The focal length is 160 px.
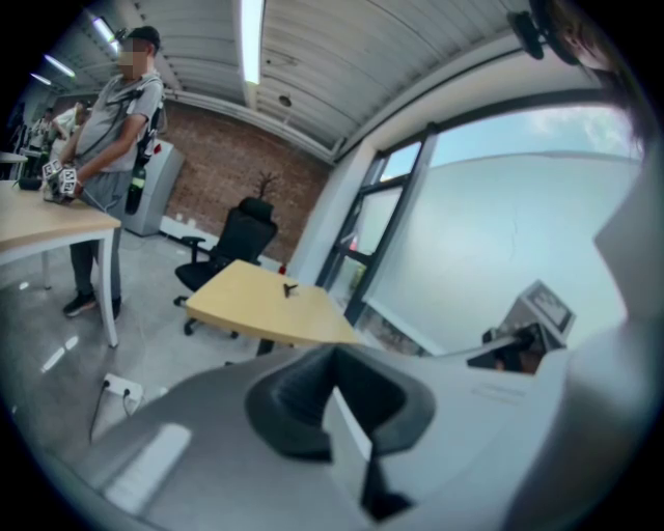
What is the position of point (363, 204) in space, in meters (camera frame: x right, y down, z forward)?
(0.408, -0.822, 2.015)

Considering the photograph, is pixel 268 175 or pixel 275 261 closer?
pixel 268 175

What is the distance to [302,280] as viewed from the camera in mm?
2059

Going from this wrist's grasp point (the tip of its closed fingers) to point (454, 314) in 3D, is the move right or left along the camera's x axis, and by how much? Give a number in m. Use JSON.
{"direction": "right", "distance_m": 0.622}

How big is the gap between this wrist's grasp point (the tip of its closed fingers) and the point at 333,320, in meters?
0.603

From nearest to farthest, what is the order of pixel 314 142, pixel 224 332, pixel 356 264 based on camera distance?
pixel 224 332
pixel 356 264
pixel 314 142

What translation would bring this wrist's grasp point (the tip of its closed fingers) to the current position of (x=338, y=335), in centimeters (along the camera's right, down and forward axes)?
(1.3, 21.8, 46.5)

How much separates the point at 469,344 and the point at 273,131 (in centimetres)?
370.4

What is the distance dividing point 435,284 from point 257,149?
336.3 centimetres

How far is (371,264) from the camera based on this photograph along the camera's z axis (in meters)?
1.225

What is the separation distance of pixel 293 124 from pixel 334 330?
3.556 m

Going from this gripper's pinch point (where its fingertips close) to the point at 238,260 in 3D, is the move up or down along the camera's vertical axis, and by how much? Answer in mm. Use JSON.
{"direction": "up", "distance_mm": 82}

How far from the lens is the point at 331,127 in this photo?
216.5 cm

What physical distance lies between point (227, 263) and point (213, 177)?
2.278m

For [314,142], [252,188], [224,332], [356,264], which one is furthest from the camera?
[252,188]

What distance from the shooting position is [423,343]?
0.766m

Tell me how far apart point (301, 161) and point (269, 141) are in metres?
0.728

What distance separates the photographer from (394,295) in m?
1.085

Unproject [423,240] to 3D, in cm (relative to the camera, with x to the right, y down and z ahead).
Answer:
(63.9, -18.0, 101.1)

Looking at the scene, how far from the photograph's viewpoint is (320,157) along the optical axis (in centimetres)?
269.2

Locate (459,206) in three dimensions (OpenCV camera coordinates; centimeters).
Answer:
(80.8, -37.8, 81.4)

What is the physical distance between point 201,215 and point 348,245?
2.667 meters

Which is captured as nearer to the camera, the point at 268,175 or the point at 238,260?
the point at 238,260

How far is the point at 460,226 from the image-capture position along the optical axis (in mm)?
783

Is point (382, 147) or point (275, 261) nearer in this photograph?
point (382, 147)

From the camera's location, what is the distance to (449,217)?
86.7cm

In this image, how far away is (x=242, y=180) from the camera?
2.403 metres
